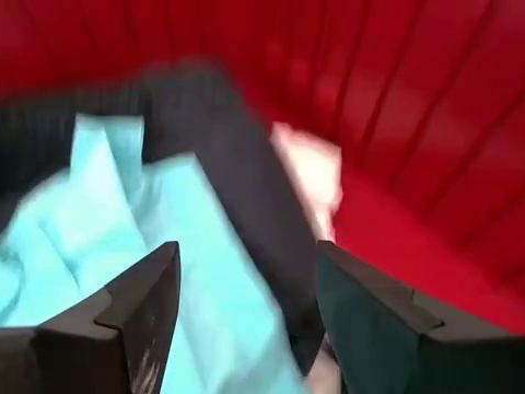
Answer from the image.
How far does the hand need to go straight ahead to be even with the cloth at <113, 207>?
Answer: About 0.083 metres along the axis.
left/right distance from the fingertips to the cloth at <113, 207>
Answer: My estimate is 0.065 metres to the left.
